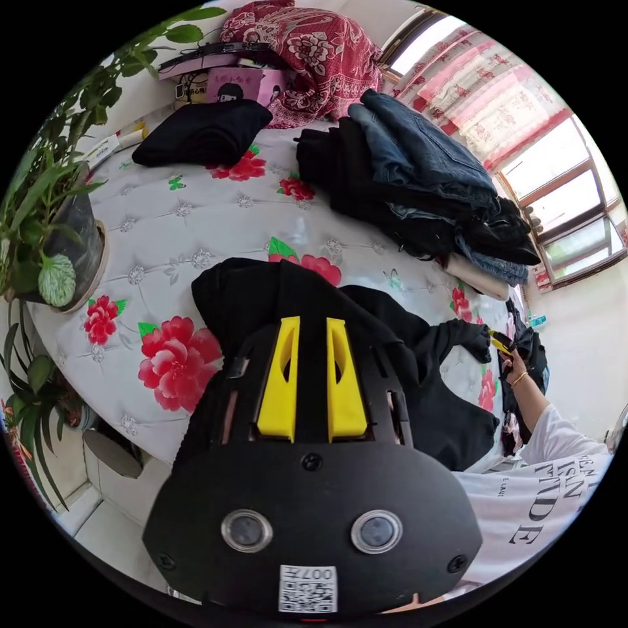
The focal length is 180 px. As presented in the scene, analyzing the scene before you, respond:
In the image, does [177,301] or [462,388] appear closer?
[177,301]

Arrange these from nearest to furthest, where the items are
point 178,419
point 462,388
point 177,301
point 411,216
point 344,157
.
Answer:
1. point 178,419
2. point 177,301
3. point 344,157
4. point 411,216
5. point 462,388

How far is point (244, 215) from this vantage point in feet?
1.063

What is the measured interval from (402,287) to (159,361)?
0.534 metres

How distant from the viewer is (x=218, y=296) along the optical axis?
0.232 metres

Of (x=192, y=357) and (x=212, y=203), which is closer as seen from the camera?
(x=192, y=357)

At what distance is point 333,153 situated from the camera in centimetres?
31.5

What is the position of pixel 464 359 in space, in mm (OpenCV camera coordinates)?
(506, 136, 494)

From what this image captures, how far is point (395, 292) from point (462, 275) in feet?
1.185

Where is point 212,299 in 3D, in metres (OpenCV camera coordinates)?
(-0.144, -0.027, 0.235)

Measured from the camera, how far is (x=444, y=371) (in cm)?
44.0

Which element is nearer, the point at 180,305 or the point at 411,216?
the point at 180,305

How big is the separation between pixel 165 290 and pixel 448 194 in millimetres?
582

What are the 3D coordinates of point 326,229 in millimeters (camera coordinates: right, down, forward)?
(27, -200, 387)

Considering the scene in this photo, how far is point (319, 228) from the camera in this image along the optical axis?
1.248 ft

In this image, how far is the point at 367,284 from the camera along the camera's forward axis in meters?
0.393

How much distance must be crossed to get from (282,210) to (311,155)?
15.5 centimetres

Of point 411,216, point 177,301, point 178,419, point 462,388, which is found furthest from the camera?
point 462,388

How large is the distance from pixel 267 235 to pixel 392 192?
27.5 cm

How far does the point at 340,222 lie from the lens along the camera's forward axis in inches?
16.01

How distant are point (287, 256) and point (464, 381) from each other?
662mm

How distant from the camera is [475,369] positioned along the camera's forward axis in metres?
0.518

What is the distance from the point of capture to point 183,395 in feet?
0.737
